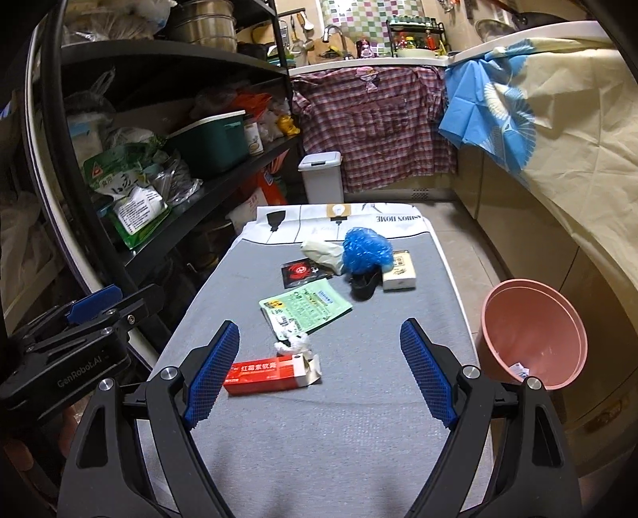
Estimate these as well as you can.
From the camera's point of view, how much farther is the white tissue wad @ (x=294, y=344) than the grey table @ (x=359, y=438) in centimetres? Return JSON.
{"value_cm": 9.0}

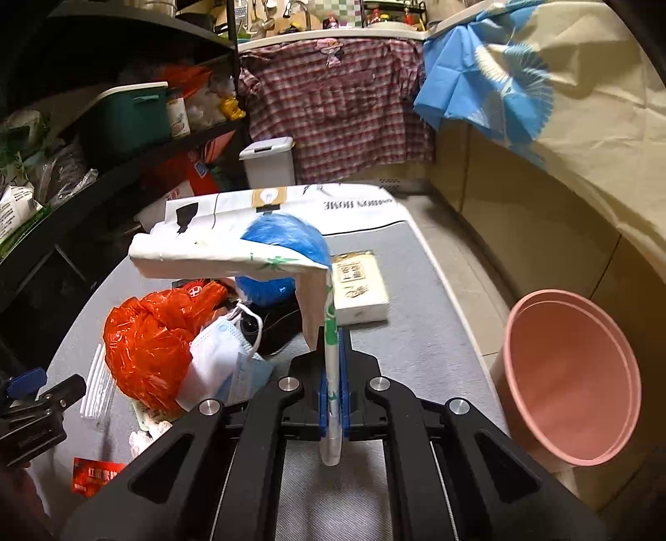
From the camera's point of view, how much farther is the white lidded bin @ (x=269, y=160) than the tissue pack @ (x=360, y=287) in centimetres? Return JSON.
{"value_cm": 63.6}

